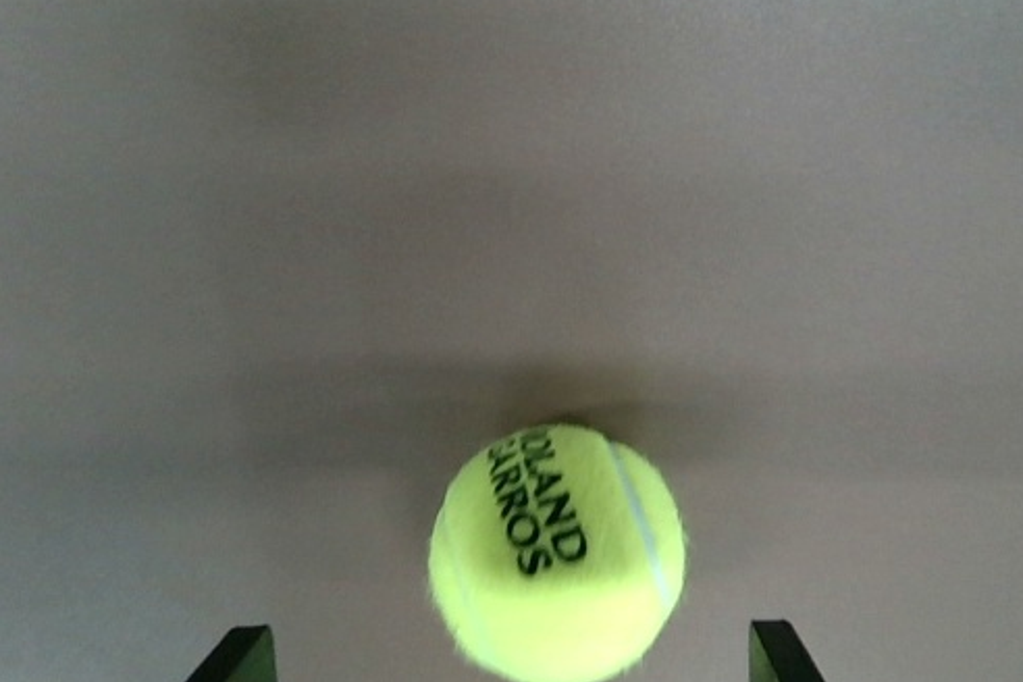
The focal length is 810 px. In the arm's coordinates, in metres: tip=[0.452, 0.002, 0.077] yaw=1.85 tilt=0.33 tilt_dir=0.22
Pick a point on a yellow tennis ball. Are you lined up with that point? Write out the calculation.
Yellow tennis ball: pixel (558, 543)
Going straight down, the gripper lands at: (519, 561)
Gap right in the picture ≈ 0.009 m
Gap up in the picture ≈ 0.003 m
Picture right, in the arm's axes = (cos(yaw), sin(yaw)) = (cos(1.85), sin(1.85)) = (-0.276, 0.961)
Picture up, in the arm's axes = (-sin(yaw), cos(yaw)) = (-0.961, -0.276)
Move = gap right × picture right + gap up × picture up = 0.009 × (-0.276, 0.961) + 0.003 × (-0.961, -0.276) = (-0.005, 0.008) m
Goal = tip + move = (0.452, 0.002) + (-0.005, 0.008) = (0.447, 0.010) m
Length of the move = √((-0.005)² + 0.008²) = 0.009 m
Lined up (within 0.02 m)? 0.009 < 0.02, so yes
